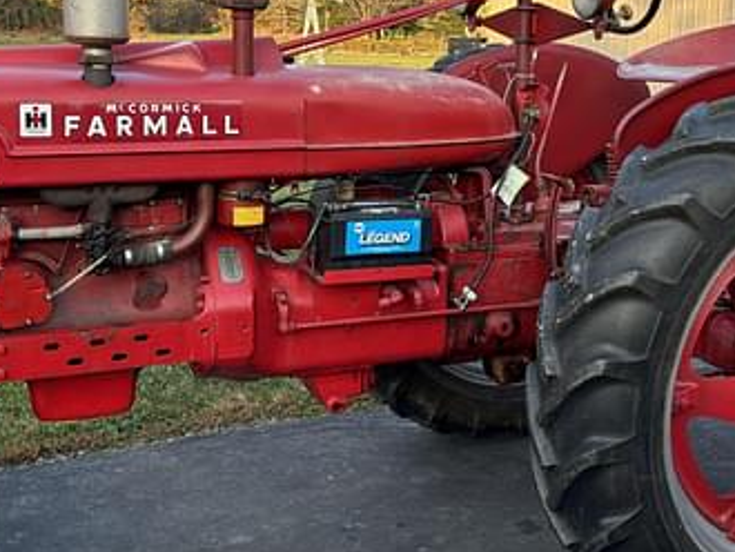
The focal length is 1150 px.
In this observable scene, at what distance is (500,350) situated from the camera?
3178 mm

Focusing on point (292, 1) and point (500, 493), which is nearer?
point (500, 493)

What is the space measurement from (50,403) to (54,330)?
0.73 feet

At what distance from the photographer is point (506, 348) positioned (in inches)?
125

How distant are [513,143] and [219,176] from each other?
0.88 meters

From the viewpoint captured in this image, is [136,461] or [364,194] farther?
[136,461]

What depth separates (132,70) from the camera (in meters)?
2.61

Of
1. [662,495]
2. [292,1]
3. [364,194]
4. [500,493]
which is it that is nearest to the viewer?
[662,495]

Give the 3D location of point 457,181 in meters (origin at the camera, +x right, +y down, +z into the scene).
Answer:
(0.24, -0.25, 3.05)

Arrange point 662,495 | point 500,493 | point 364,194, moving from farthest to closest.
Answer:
1. point 500,493
2. point 364,194
3. point 662,495

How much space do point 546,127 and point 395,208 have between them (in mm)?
825

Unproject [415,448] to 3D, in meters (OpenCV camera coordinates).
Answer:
(0.16, 0.57, 3.86)

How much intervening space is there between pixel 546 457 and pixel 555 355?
210 mm

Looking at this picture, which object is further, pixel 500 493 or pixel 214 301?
pixel 500 493

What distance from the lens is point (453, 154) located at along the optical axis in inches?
113

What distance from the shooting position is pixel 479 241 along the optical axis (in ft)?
9.99

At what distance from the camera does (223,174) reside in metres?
2.58

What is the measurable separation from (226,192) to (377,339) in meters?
0.56

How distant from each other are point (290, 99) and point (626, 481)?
3.62ft

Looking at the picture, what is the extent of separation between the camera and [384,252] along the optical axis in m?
2.84

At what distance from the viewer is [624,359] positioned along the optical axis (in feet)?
7.55

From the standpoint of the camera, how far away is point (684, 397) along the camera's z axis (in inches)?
98.7

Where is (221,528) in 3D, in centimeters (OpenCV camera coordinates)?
(-41, 70, 326)
